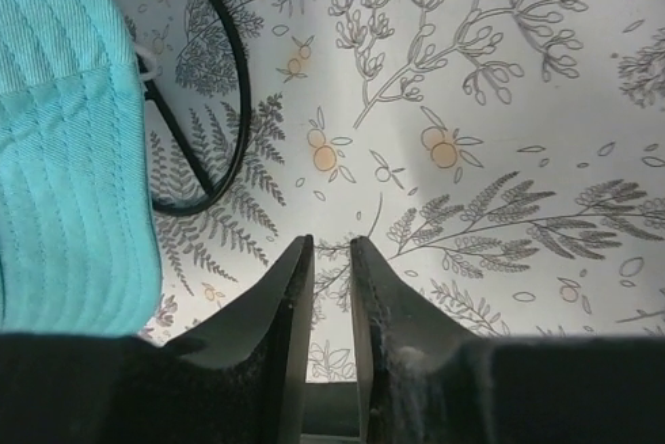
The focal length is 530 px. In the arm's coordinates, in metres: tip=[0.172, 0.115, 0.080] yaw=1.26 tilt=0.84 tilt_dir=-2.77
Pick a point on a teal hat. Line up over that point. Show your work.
Teal hat: at (26, 235)
Where the gripper would land: (446, 189)
Offset right in the picture ~ -0.083 m
Offset up in the picture ~ 0.001 m
Picture right, in the arm's axes = (cos(yaw), sin(yaw)) = (cos(1.26), sin(1.26)) = (0.306, 0.952)
Picture up, in the arm's axes = (-sin(yaw), cos(yaw)) = (-0.952, 0.306)
Move = offset right * picture right + offset up * picture up = -0.083 * (0.306, 0.952) + 0.001 * (-0.952, 0.306) = (-0.026, -0.079) m
Target = tip + move = (0.172, 0.115) + (-0.026, -0.079) = (0.146, 0.036) m
Length of the move = sqrt((-0.026)**2 + (-0.079)**2) = 0.083 m
Lined up before the move (within 0.02 m)? 0.083 >= 0.02, so no
